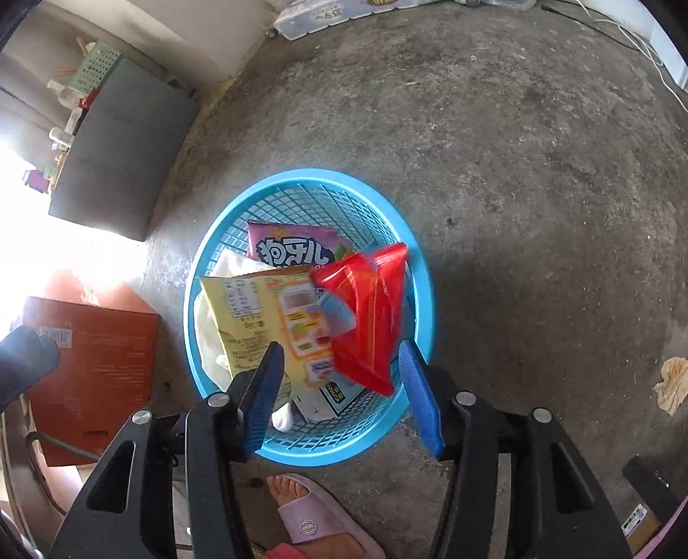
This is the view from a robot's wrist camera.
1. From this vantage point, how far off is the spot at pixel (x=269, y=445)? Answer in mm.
199 millimeters.
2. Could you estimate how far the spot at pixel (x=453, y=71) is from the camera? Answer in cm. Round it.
40 centimeters.
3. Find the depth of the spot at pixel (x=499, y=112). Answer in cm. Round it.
35 centimeters.
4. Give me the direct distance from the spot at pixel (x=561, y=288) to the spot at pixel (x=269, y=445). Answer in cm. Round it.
39 centimeters.
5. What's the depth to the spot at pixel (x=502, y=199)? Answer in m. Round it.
0.34 meters.
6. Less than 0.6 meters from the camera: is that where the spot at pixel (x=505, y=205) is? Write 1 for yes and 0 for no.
1
